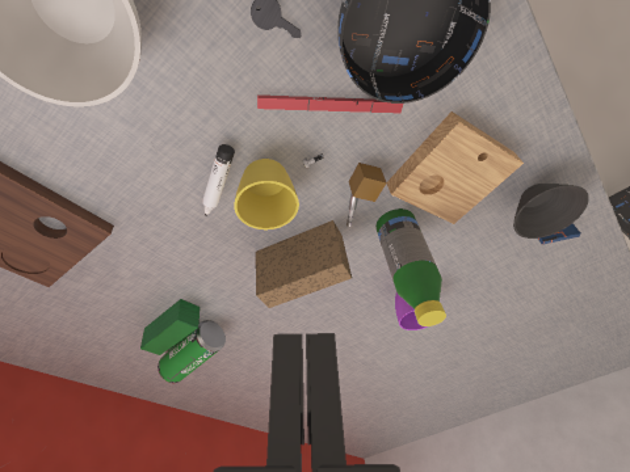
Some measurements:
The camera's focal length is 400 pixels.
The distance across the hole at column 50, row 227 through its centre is 3.4 cm.
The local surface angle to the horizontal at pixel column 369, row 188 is 0 deg.
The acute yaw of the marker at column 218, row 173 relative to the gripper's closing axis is 67 deg.
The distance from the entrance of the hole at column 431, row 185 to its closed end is 1.0 cm.
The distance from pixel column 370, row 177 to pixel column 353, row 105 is 8.1 cm.
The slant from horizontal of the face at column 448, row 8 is 0 deg.
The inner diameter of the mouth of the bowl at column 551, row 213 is 8.2 cm.
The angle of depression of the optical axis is 44 deg.
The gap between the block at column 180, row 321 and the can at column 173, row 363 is 1.3 cm.
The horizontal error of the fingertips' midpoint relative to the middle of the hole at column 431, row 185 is 24.2 cm.
